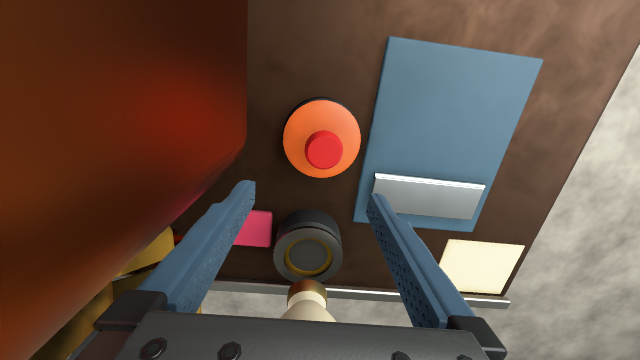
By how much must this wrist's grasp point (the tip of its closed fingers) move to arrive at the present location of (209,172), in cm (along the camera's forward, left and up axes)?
(2.6, 8.7, 1.9)

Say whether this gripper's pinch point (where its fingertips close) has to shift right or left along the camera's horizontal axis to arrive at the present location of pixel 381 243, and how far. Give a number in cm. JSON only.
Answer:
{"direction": "right", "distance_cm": 4.0}

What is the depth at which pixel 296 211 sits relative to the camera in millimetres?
393

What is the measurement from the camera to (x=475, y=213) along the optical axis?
1.311 ft

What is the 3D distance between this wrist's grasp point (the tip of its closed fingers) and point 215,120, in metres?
0.101

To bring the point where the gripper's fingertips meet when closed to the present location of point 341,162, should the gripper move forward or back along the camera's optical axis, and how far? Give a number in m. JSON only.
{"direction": "forward", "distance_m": 0.151}

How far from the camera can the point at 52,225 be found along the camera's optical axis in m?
0.071

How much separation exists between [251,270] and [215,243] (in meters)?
0.381

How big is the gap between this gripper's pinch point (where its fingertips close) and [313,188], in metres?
0.214

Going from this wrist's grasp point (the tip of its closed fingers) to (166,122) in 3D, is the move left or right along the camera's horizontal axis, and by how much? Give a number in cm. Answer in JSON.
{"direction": "left", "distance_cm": 7.6}

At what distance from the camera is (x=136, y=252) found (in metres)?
0.121

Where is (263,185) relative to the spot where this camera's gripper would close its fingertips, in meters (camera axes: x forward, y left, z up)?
(0.209, 0.086, 0.004)

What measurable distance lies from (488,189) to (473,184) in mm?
37

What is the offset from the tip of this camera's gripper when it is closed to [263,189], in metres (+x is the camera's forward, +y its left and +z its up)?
(0.212, 0.087, -0.003)

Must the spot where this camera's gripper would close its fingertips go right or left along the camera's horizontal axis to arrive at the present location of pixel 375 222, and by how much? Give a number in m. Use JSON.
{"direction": "right", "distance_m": 0.041}

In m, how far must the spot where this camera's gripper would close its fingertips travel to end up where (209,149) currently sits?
0.090

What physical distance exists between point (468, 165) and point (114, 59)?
420mm

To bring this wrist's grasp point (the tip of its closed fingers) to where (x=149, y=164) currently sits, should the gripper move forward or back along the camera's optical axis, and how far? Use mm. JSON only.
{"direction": "back", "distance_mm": 55}

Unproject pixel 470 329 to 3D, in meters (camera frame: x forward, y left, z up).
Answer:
(0.070, -0.045, -0.045)

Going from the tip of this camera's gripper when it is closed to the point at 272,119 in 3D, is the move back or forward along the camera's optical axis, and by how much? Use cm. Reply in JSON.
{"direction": "forward", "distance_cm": 17.2}
